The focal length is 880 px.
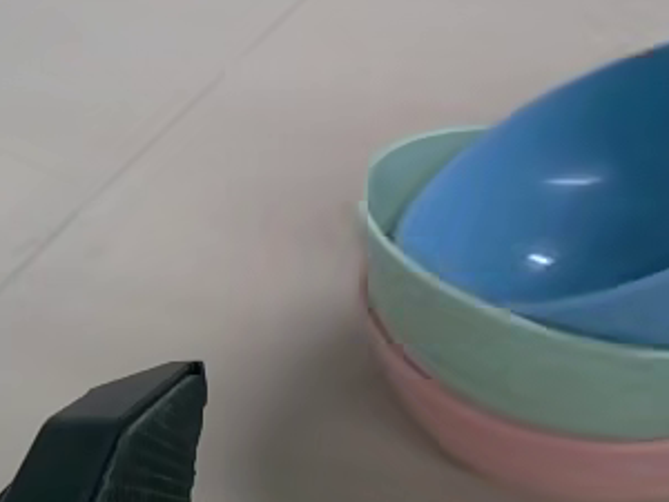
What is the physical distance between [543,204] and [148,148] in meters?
0.217

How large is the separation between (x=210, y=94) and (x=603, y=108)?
0.244 m

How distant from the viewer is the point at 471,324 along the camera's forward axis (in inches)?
8.11

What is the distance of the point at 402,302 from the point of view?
0.732 feet

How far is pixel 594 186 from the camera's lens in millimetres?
288

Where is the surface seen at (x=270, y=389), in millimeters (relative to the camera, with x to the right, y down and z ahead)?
(-21, 46, 293)

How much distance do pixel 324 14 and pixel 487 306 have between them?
386mm

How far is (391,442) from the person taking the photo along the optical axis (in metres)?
0.270

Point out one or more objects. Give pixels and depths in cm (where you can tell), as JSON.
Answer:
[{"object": "pale mint-green plastic bowl", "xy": [516, 342], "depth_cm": 20.0}, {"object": "light sky-blue plastic bowl", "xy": [656, 206]}, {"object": "small salmon-pink plastic bowl", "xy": [545, 442], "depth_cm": 21.1}]

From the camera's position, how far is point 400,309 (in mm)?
225

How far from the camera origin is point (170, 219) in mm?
382

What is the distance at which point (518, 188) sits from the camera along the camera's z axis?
288mm

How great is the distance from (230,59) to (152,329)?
22.9 cm

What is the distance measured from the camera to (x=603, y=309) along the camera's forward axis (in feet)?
0.635

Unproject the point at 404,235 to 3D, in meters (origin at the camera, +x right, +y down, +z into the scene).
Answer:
(0.021, -0.004, 0.259)

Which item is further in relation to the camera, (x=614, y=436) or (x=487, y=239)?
(x=487, y=239)
